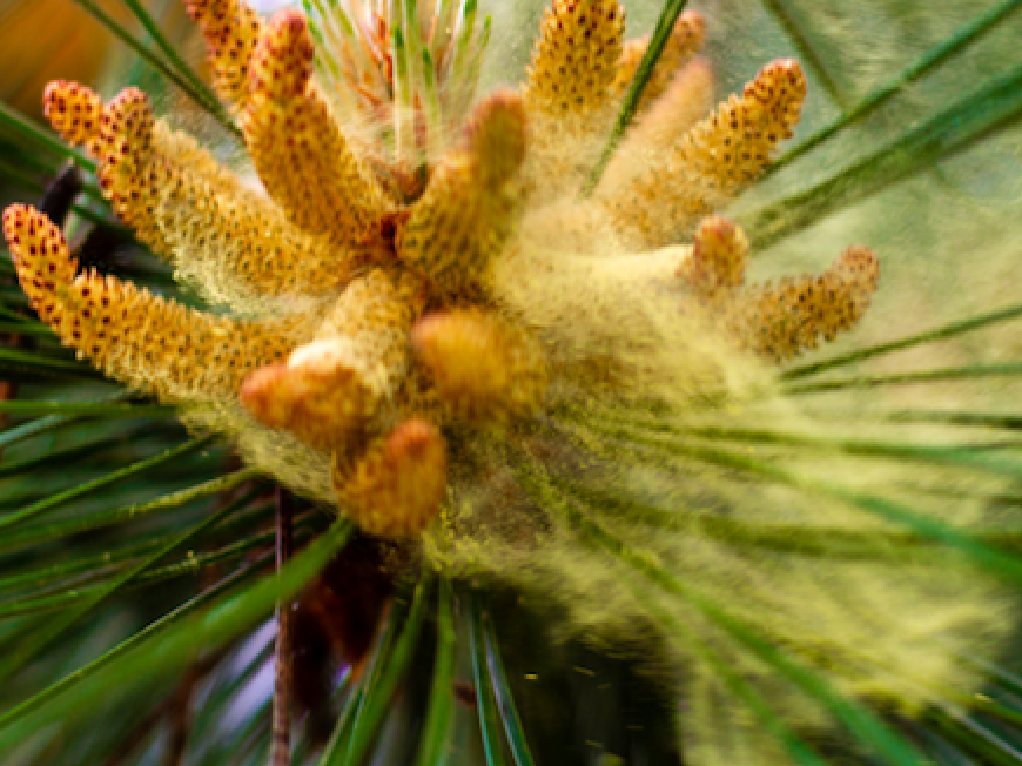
The camera sees the cluster of pollen cones at [435, 238] at a depth of 0.133 m.
The width of the yellow pollen cone at [713, 158] is 0.007 m.
From where the picture was taken, the yellow pollen cone at [713, 158] is about 0.145 m away.
